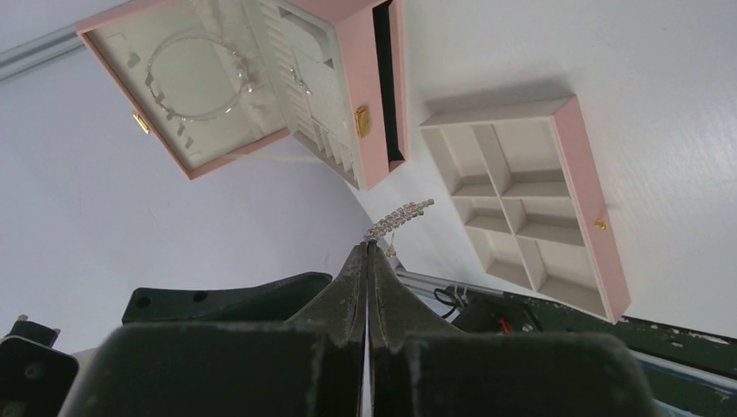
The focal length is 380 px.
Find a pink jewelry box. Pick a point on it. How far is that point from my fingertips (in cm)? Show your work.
Where the fingertips would meet: pixel (367, 251), depth ≈ 14.9 cm
Pink jewelry box: pixel (239, 73), depth ≈ 48.5 cm
Forward = object depth - fingertip depth = 48.5 - 14.9 = 33.6 cm
Right of the fingertips ≈ -17.0 cm
Down from the fingertips ≈ -19.3 cm
Distance = √(forward² + right² + down²) = √(33.6² + (-17.0)² + (-19.3)²) = 42.3 cm
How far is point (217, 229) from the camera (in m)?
0.736
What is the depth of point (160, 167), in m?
0.702
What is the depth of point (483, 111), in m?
0.341
